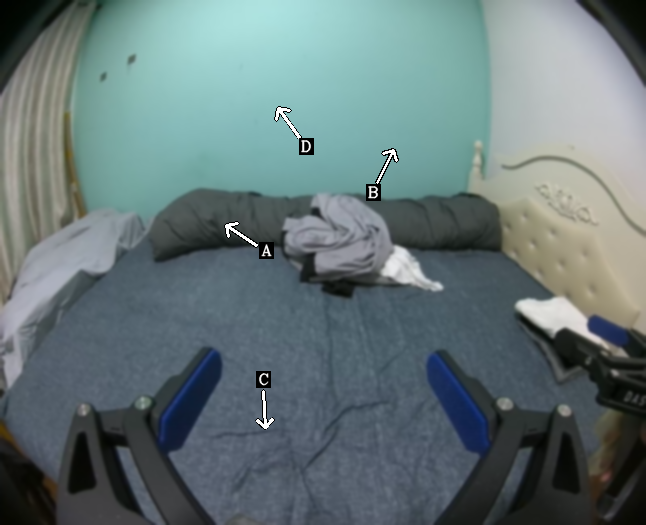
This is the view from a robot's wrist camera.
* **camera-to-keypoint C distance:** 39.1cm
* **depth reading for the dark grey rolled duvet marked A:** 94.0cm
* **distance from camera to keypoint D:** 101.4cm
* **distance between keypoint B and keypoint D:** 62.6cm
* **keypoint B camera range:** 115.1cm
